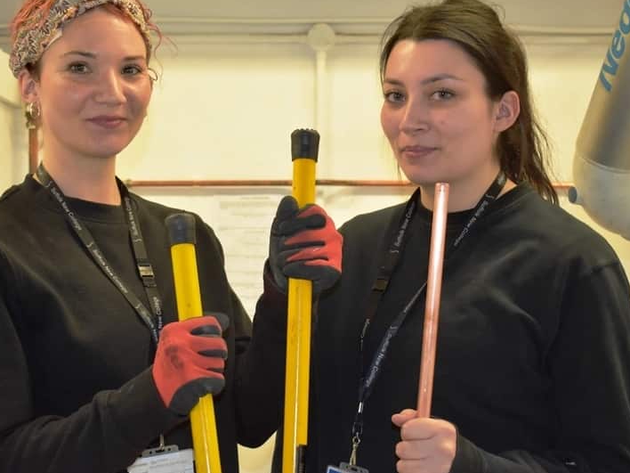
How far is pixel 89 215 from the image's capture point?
4.78 feet

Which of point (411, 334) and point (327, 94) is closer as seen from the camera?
point (411, 334)

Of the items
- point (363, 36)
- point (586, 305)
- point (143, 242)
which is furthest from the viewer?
point (363, 36)

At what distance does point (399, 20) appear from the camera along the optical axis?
1.58 m

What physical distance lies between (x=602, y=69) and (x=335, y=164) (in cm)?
182

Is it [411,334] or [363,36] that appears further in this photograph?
[363,36]

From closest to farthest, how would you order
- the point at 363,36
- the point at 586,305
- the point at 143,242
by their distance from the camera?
the point at 586,305 < the point at 143,242 < the point at 363,36

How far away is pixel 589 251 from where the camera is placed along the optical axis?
4.30 feet

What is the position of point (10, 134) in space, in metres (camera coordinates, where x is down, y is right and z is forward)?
(-0.42, -1.25, 3.27)

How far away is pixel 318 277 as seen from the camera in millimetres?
1262

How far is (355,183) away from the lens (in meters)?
3.39

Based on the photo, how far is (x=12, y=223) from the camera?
1.34 m

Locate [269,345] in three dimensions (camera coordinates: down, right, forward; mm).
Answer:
(194, -82, 1451)

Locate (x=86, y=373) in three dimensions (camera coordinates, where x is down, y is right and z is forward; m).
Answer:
(0.23, -0.38, 1.32)

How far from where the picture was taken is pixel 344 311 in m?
1.50

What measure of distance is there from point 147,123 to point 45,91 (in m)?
2.03

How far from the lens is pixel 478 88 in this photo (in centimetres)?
142

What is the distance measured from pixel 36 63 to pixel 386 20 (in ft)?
7.31

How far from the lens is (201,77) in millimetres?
3433

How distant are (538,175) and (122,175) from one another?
7.23ft

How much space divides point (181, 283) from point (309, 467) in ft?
1.56

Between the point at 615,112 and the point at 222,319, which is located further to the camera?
the point at 615,112

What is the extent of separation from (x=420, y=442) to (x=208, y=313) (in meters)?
0.48
